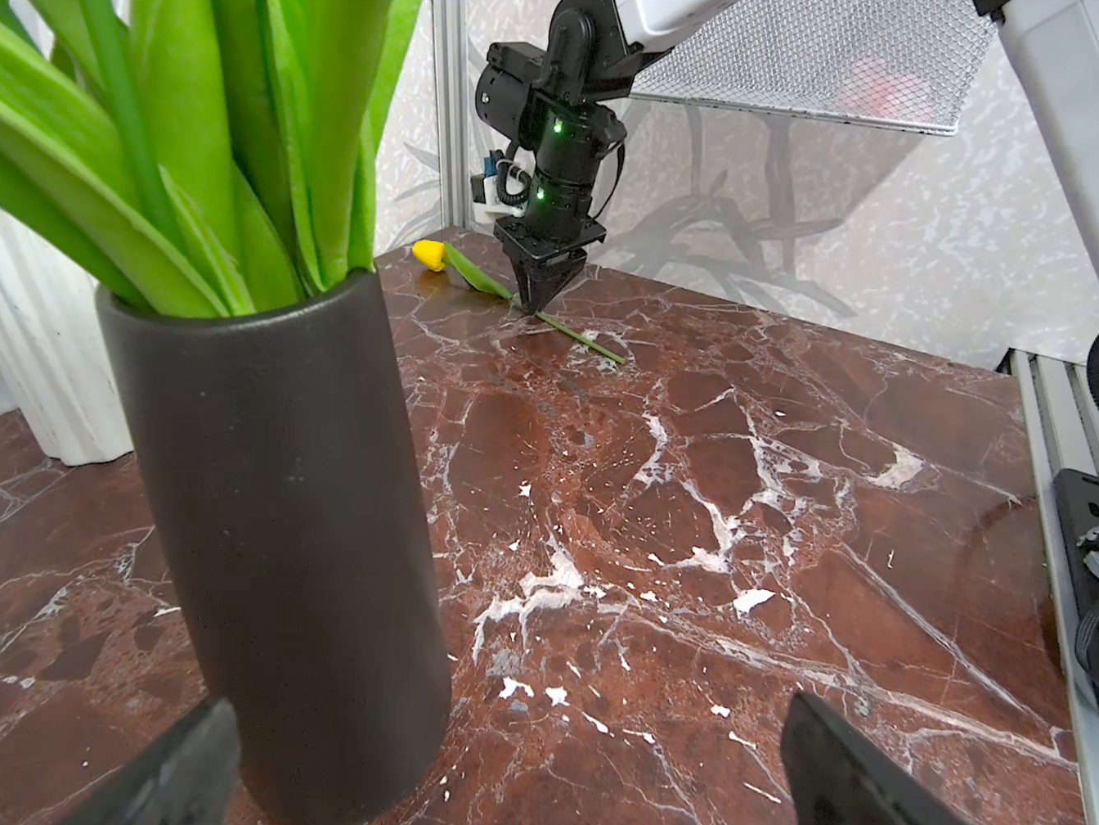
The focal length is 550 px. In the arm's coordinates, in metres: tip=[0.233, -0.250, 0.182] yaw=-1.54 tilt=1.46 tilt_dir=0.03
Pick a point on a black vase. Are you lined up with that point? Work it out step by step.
Black vase: at (263, 404)
Going straight down, the gripper lands: below the picture
Error right in the picture ≈ -0.057 m
Error up in the picture ≈ 0.061 m
Picture right, in the arm's axes = (cos(yaw), sin(yaw)) = (cos(-1.54), sin(-1.54)) = (0.031, -1.000)
Picture up, in the arm's axes = (-sin(yaw), cos(yaw)) = (1.000, 0.031)
Move = error right × picture right + error up × picture up = -0.057 × (0.031, -1.000) + 0.061 × (1.000, 0.031) = (0.059, 0.059) m
Target = tip + move = (0.233, -0.250) + (0.059, 0.059) = (0.292, -0.191) m
Length of the move = √(0.059² + 0.059²) = 0.083 m
Lined up (within 0.02 m)? 0.083 ≥ 0.02, so no
